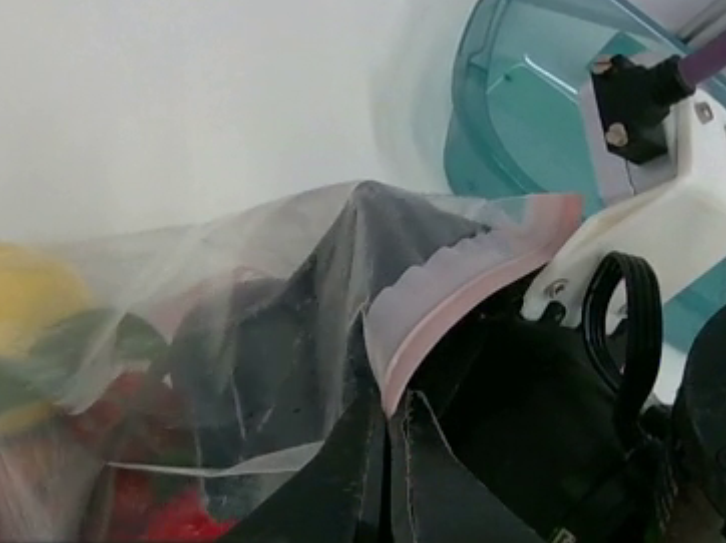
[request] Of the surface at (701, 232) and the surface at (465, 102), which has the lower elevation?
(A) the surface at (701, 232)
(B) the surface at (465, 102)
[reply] B
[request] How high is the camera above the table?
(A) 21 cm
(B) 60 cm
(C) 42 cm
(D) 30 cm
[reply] C
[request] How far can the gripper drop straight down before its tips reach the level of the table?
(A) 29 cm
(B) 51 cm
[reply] A
